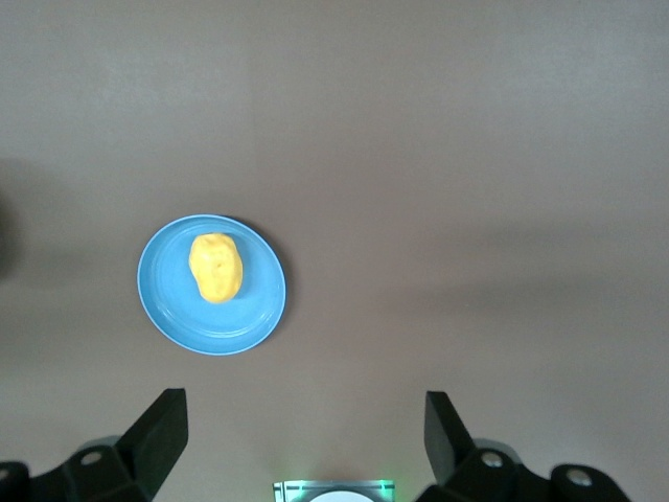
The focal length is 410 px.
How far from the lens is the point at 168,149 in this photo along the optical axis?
0.511 metres

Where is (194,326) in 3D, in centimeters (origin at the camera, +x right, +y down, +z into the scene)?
(-20.1, 10.5, 57.0)

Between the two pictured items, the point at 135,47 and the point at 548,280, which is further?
the point at 548,280

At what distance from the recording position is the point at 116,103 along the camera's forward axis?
0.498 metres

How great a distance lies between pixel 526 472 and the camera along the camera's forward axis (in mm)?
106

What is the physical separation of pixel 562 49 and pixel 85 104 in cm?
58.2

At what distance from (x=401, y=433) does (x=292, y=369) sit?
196mm

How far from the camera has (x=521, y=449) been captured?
61.4cm

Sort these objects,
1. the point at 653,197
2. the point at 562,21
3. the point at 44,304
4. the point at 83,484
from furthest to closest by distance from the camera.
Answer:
the point at 44,304 > the point at 653,197 > the point at 562,21 > the point at 83,484

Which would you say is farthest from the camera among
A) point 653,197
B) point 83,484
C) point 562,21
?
point 653,197

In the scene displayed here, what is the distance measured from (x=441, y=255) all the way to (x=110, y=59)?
18.90 inches

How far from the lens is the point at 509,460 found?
0.343 ft

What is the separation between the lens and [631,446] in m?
0.605

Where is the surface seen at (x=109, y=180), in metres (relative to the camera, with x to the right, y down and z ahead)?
(-0.297, -0.094, 0.524)

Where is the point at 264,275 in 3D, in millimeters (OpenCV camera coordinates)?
(-97, 31, 544)

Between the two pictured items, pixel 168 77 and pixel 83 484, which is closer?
pixel 83 484

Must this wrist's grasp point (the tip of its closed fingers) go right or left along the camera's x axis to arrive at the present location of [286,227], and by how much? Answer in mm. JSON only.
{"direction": "left", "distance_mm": 55}

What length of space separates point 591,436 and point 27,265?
85.6cm

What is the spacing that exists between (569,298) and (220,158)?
50.2 centimetres

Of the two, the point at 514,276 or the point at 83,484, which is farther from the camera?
the point at 514,276

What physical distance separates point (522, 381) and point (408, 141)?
38.0 centimetres

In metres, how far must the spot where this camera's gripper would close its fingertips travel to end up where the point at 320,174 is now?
0.386

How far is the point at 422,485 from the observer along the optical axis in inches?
25.03

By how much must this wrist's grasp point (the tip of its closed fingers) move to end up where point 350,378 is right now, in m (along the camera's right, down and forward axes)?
(0.031, 0.124, 0.427)

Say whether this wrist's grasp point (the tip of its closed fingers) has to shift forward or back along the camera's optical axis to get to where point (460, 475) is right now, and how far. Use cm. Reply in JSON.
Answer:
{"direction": "back", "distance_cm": 6.3}

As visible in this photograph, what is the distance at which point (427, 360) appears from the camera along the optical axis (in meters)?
0.580

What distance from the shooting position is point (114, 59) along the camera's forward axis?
484 mm
